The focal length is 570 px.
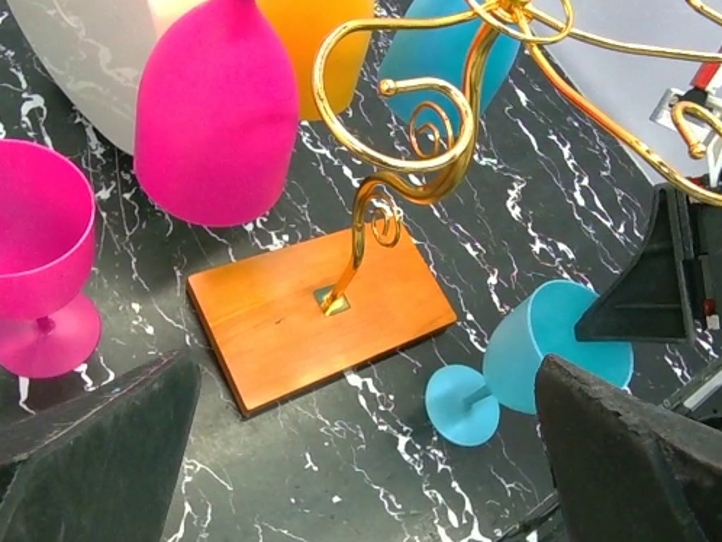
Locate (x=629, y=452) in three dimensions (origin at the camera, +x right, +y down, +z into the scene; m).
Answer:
(0.045, 0.030, 0.092)

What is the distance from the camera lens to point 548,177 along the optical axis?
69.2cm

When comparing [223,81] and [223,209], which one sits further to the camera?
[223,209]

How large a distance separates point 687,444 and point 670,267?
29.9 cm

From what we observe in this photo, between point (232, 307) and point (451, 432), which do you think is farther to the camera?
point (451, 432)

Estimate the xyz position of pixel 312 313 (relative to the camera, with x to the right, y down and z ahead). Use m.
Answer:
(-0.040, 0.036, 0.476)

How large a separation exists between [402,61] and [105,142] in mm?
290

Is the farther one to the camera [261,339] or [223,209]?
[261,339]

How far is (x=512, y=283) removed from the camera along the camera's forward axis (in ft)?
1.95

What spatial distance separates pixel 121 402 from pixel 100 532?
0.074ft

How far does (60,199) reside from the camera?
32.8 cm

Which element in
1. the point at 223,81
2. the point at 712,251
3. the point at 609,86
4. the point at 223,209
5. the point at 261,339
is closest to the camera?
the point at 223,81

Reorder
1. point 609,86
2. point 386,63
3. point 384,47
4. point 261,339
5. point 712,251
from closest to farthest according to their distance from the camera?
point 712,251, point 386,63, point 261,339, point 384,47, point 609,86

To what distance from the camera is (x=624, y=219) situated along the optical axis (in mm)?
702

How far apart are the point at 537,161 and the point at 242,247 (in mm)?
390

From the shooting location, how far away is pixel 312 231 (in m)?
0.54

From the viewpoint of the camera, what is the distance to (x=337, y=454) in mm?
448

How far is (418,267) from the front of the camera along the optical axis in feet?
1.75

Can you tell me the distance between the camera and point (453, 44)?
354 millimetres

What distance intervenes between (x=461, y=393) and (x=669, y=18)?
1.843ft

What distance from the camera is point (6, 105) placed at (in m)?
0.50

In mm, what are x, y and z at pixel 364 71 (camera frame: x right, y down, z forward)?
(4, -232, 670)

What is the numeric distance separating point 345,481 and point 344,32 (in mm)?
350
